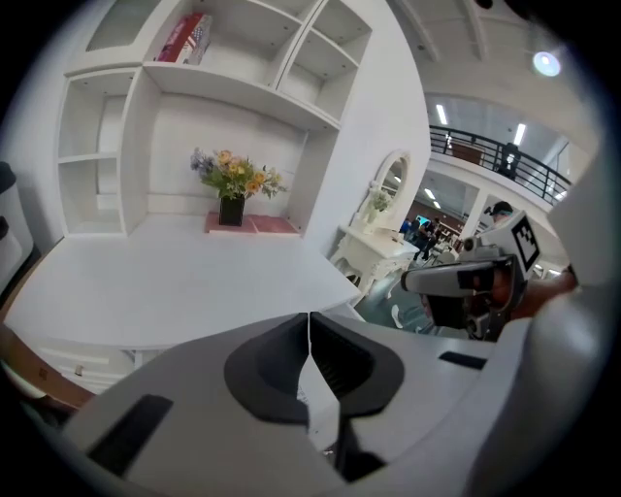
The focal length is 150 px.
- Say the depth of the spot at <304, 296>. Answer in centimeters.
- 37.0 centimeters
- Now determine: the spot at <210, 172> or the spot at <267, 276>, which is farther from the camera?
- The spot at <210, 172>
- Between the spot at <349, 189> and the spot at <182, 270>, what's closest to the camera?
- The spot at <182, 270>
- Calculate the distance from the spot at <356, 174> to the spot at <304, 296>. Answer in centimeters.
- 96.8 centimeters
- Estimate the camera's range to the spot at <356, 174>. Answer in centimeters.
- 98.7 centimeters
- what depth is the spot at <313, 241> at
Answer in centimeters.
- 110.1 centimeters
- What's the straight distance from the spot at <349, 189> over to the spot at <313, 241>, in centimeters?
- 47.2 centimeters
